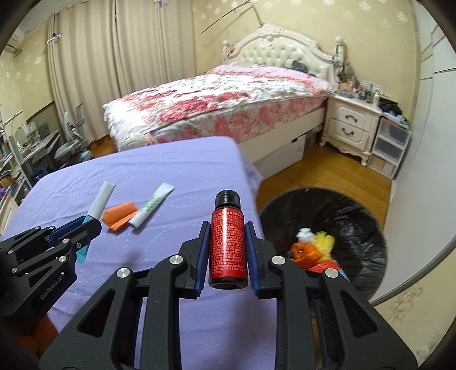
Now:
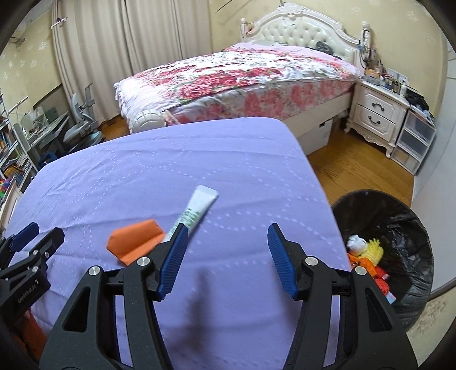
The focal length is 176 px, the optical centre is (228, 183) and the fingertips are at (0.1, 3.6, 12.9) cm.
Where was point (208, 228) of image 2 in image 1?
[164, 207]
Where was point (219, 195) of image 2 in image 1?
[175, 188]
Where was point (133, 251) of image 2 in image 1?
[118, 221]
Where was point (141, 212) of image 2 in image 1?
[126, 201]
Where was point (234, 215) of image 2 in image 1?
[182, 199]
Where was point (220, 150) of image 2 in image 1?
[181, 161]
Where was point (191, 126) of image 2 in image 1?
[164, 145]
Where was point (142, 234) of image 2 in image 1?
[125, 210]
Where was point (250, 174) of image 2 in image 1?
[197, 175]
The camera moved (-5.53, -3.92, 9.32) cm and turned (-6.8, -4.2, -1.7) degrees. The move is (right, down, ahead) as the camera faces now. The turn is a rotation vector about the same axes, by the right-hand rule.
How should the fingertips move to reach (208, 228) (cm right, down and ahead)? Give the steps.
In image 1: (164, 207)
Lens distortion: small
With the camera's turn undone = (164, 207) rotated by (6.8, 4.2, 1.7) degrees = (178, 184)
Parallax in y = 184 − 228 = -44 px
Pixels from centre = 184 − 183 = 1 px
Depth = (focal length × move down − pixels from centre × move ahead) ÷ parallax = (176 × (-3.92) − 1 × 9.32) ÷ (-44) = (-689.92 − 9.32) ÷ (-44) = -699.24 ÷ (-44) = 15.9 cm
Right of the camera = (x − centre x) × depth ÷ focal length = (208 − 228) × 15.9 ÷ 176 = -1.8 cm
Down from the camera = (y − centre y) × depth ÷ focal length = (228 − 183) × 15.9 ÷ 176 = 4.1 cm
From the fingertips = (right, down, depth) − fingertips = (-1.8, 4.1, 15.9) − (0.1, 3.6, 12.9) = (-1.9, 0.5, 3.0) cm
Between the fingers? no
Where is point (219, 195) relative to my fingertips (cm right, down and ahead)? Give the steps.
In image 1: (175, 188)
Lens distortion: too large to triangulate
Depth by eye ≈ 18.4 cm
Right of the camera = (x − centre x) × depth ÷ focal length = (219 − 228) × 18.4 ÷ 176 = -0.9 cm
Down from the camera = (y − centre y) × depth ÷ focal length = (195 − 183) × 18.4 ÷ 176 = 1.3 cm
From the fingertips = (right, down, depth) − fingertips = (-0.9, 1.3, 18.4) − (0.1, 3.6, 12.9) = (-1.0, -2.3, 5.5) cm
Between the fingers? no
